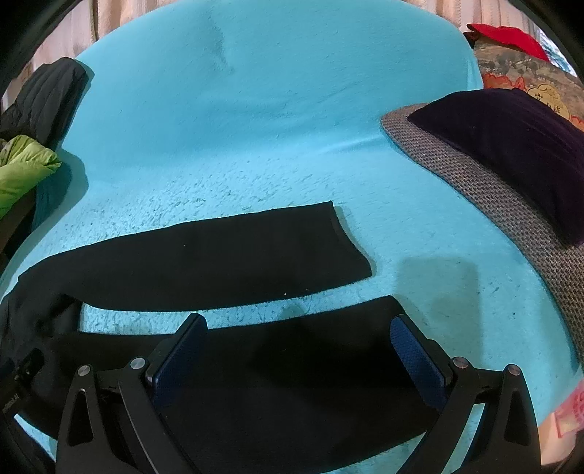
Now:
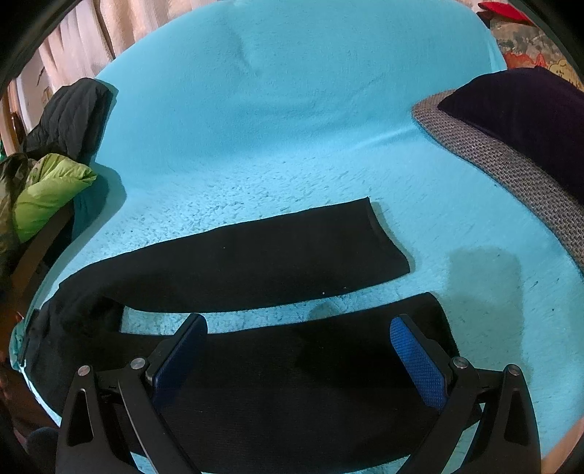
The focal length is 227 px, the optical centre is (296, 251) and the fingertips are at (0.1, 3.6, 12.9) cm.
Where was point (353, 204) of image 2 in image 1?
[316, 207]
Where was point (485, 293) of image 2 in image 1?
[446, 297]
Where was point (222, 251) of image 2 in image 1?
[183, 248]
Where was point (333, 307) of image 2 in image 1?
[295, 309]
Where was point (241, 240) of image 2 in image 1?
[203, 237]
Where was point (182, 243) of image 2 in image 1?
[144, 238]
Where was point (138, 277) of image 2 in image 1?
[97, 272]
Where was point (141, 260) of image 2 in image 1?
[102, 254]
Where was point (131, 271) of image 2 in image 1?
[92, 266]
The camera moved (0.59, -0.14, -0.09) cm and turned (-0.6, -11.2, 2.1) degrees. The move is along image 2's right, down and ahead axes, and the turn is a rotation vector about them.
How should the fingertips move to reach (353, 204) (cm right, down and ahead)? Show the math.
Match in image 1: (316, 207)
Lens distortion: small
Corrected for the turn = (316, 207) rotated by (0.6, 11.2, -2.1) degrees = (360, 201)
Disparity in x = 360 - 353 = 7 px, too small to triangulate
Depth by eye ≈ 24.6 cm
Right of the camera ≈ 6.4 cm
Down from the camera ≈ -5.3 cm
Offset = (right, down, depth) - fingertips = (6.4, -5.3, 24.6) - (0.1, 3.6, 12.9) = (6.3, -8.9, 11.7) cm
Would the fingertips close on that exact spot? no
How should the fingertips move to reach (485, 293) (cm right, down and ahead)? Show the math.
Match in image 1: (446, 297)
Lens distortion: too large to triangulate
Depth by eye ≈ 15.0 cm
Right of the camera ≈ 17.2 cm
Down from the camera ≈ 3.9 cm
Offset = (right, down, depth) - fingertips = (17.2, 3.9, 15.0) - (0.1, 3.6, 12.9) = (17.1, 0.3, 2.1) cm
Would the fingertips close on that exact spot? no
